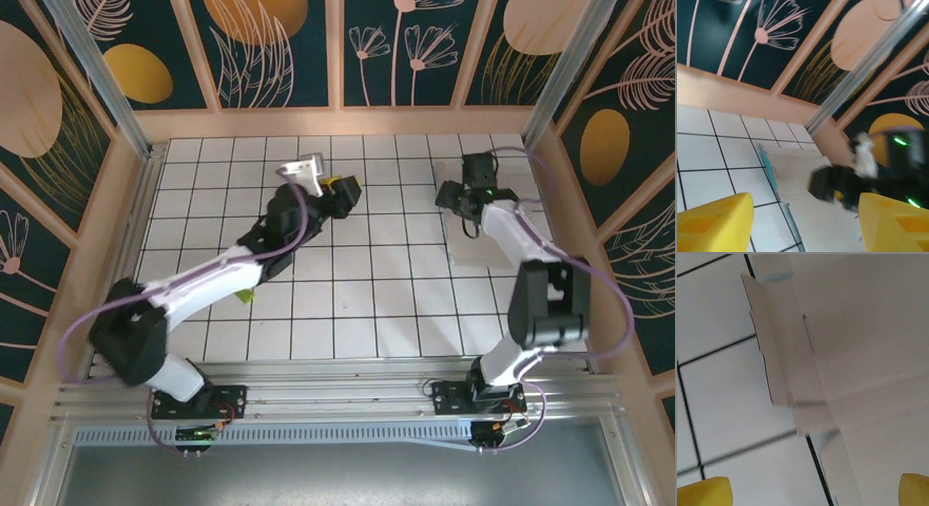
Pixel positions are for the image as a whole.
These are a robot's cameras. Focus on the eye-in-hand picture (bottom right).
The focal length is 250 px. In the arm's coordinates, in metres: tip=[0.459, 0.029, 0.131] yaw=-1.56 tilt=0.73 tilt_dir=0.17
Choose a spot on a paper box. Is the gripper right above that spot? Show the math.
Paper box: at (909, 338)
Spot straight below the gripper: (832, 473)
Offset right in the image ≈ 0.072 m
Offset up in the image ≈ 0.113 m
Image right, in the arm's axes = (cos(yaw), sin(yaw)) = (cos(-1.56), sin(-1.56)) = (0.011, -1.000)
Image up, in the arm's axes = (-sin(yaw), cos(yaw)) = (1.000, 0.011)
Move = offset right × image right + offset up × image up = 0.072 × (0.011, -1.000) + 0.113 × (1.000, 0.011) = (0.114, -0.071) m
New position = tip + move = (0.459, 0.029) + (0.114, -0.071) = (0.573, -0.042) m
Length of the move = √(0.114² + (-0.071)²) = 0.134 m
Lined up (within 0.02 m)? 0.134 ≥ 0.02, so no
